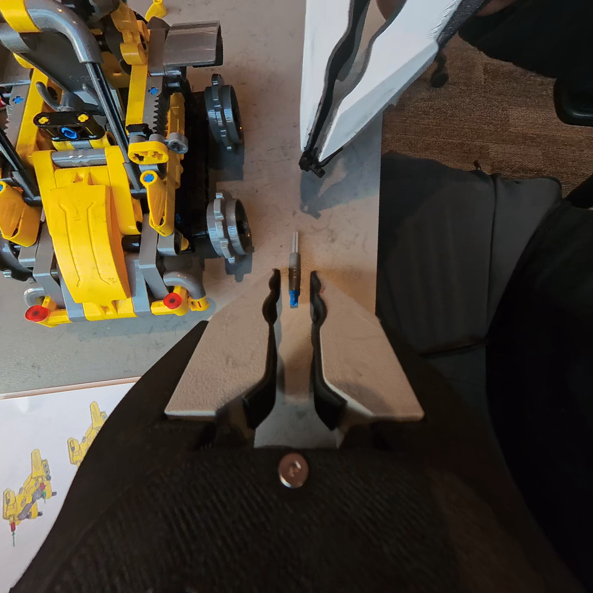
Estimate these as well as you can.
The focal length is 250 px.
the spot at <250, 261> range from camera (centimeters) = 15.7
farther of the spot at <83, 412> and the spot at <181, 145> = spot at <83, 412>
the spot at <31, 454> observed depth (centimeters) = 13.0
